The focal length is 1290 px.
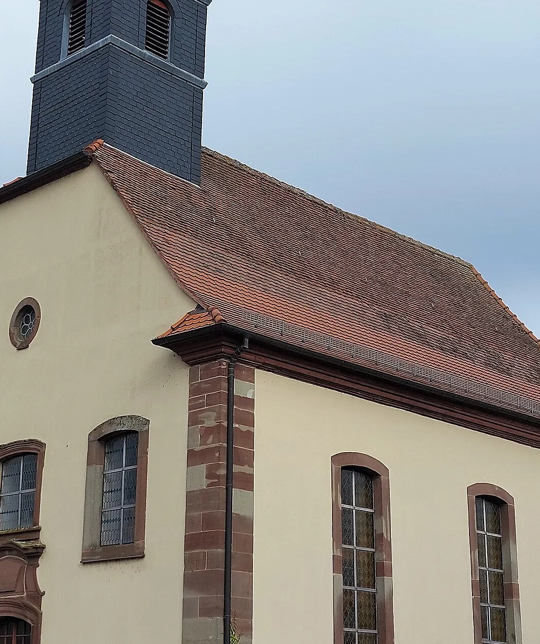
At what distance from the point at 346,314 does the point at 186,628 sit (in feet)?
20.3

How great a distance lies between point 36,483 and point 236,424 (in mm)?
3791

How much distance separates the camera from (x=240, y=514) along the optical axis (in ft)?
51.5

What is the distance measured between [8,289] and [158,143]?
3.36 metres

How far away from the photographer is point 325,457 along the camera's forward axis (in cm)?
1730

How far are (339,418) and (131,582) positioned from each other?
355 cm

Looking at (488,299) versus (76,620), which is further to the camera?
(488,299)

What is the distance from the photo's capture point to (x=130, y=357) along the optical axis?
1740 centimetres

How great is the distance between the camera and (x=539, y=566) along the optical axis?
2101 centimetres

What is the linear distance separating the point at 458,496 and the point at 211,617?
221 inches

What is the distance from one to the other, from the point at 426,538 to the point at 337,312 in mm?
3559

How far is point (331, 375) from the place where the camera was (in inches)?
693

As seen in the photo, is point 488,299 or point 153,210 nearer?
point 153,210

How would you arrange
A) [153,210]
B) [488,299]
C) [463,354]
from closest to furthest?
[153,210]
[463,354]
[488,299]

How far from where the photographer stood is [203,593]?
15371 millimetres

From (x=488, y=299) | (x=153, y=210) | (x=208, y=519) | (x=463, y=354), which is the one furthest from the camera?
(x=488, y=299)

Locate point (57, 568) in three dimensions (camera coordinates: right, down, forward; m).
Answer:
(-2.85, 3.30, 17.47)

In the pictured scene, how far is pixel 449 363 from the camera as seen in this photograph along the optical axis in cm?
2096

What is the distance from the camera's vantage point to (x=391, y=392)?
1863 cm

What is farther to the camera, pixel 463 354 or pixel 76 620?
pixel 463 354

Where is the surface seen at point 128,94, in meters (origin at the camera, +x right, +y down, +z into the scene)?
(-2.27, -3.63, 20.40)

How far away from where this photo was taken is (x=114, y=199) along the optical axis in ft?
60.8

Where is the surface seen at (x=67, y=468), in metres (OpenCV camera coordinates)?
(-2.78, 2.00, 17.80)
